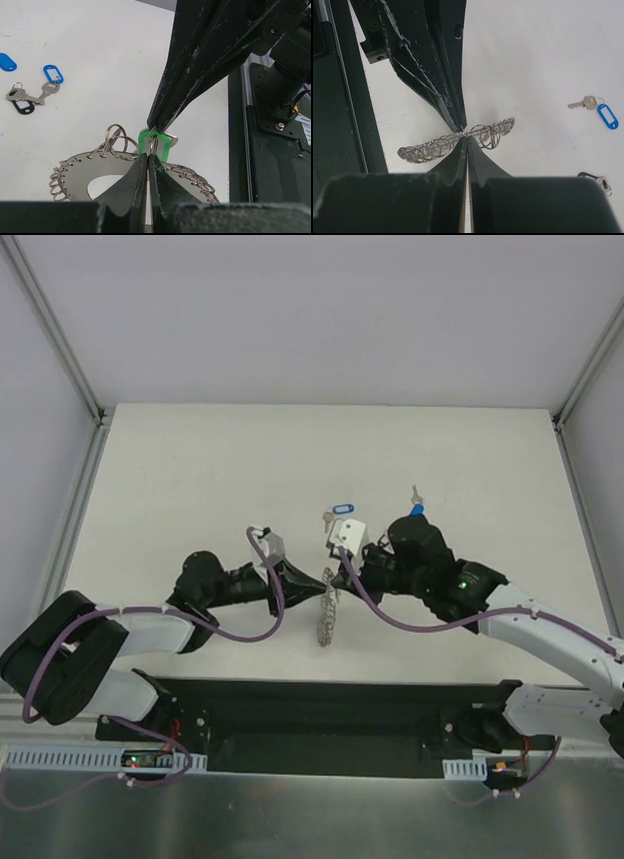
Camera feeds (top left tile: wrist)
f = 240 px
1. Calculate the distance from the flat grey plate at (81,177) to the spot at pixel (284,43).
Looks like 0.349 meters.
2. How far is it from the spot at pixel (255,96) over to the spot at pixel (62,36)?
Roughly 0.375 meters in a straight line.
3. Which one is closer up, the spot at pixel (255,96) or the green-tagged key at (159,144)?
That would be the green-tagged key at (159,144).
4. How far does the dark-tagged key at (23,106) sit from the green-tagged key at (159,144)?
The distance is about 0.261 meters.
